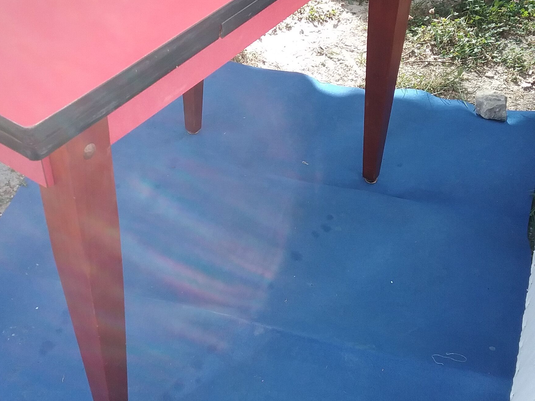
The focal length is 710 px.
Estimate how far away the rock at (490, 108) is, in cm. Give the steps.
Edges: (475, 106), (506, 106)
Real span ≈ 8.6 cm
Span in the image = 506 - 475 = 31 px
Depth = focal length * real span / span in the image = 710 * 8.6 / 31 = 197.0 cm
